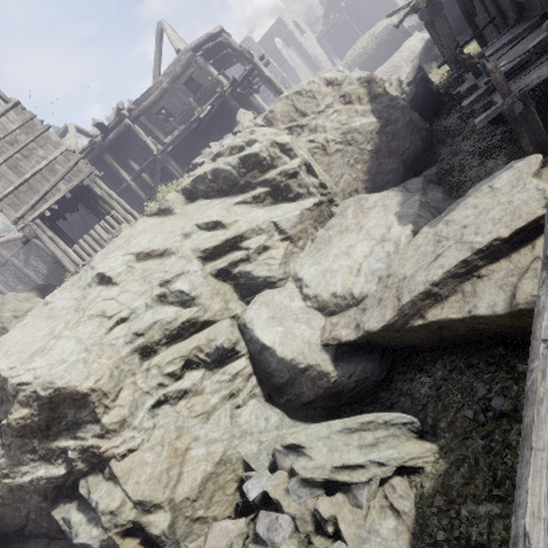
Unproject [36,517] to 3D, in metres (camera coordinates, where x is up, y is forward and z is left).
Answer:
(-5.57, 10.06, 5.43)

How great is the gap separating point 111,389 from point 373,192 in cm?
1109

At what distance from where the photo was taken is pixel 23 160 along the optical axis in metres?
17.2

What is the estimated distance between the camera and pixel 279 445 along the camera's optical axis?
850cm

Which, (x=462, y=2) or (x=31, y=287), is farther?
(x=31, y=287)

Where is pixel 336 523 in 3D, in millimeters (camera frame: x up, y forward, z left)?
(-4015, 6990, -1020)

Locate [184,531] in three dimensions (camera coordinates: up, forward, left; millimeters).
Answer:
(-4897, 8324, 1707)

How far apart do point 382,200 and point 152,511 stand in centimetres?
1059

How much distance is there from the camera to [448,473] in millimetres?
6802

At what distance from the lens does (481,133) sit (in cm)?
1515

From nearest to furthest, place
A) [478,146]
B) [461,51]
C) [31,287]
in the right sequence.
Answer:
[461,51]
[478,146]
[31,287]

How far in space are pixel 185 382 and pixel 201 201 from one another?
6220 millimetres

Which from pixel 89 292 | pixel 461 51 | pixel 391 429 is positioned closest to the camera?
pixel 391 429

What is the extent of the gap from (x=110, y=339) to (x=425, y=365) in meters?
7.05

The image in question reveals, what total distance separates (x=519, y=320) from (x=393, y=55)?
112ft

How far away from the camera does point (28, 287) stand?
35.2 m

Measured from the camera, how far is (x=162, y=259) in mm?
11330

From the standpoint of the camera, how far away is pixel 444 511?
21.1 feet

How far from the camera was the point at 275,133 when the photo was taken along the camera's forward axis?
543 inches

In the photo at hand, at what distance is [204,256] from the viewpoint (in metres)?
11.4

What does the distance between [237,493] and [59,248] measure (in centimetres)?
1287

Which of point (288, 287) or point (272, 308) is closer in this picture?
point (272, 308)

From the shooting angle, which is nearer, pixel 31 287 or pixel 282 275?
pixel 282 275
